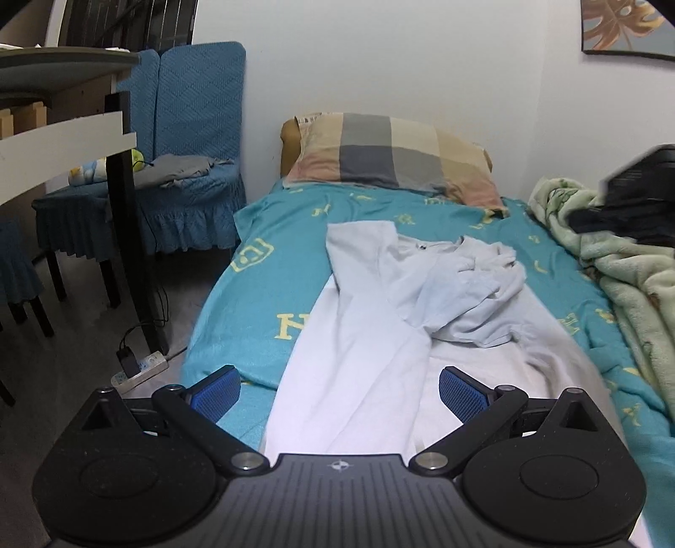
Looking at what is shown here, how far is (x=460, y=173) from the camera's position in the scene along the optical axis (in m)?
0.977

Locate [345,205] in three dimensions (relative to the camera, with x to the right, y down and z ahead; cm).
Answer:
(1.0, -20.9, 73.2)

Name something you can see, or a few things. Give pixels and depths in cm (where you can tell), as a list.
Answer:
- checked pillow [392,156]: 93.3 cm
- table [63,139]
- power strip [144,365]: 75.9 cm
- teal bed sheet [274,261]: 49.0 cm
- green blanket [612,261]
- pale grey-white shirt [380,321]: 34.5 cm

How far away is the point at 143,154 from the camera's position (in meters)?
1.028

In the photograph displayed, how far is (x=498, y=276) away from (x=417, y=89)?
3.395 feet

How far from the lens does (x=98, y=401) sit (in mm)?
72

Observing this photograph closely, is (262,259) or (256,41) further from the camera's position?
(256,41)

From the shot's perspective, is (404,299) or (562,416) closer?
(562,416)

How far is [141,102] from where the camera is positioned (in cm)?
93.1

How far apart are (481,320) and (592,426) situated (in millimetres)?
300

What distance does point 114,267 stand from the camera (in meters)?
1.035

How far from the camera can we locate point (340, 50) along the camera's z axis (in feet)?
3.218

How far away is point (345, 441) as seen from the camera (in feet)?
0.697

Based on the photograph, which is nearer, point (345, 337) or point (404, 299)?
point (345, 337)

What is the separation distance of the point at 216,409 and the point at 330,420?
143 millimetres

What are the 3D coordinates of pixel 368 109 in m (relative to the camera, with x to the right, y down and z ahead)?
(0.108, -0.736, 1.106)

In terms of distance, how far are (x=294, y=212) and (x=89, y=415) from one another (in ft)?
2.098

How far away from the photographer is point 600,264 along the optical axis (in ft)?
1.801
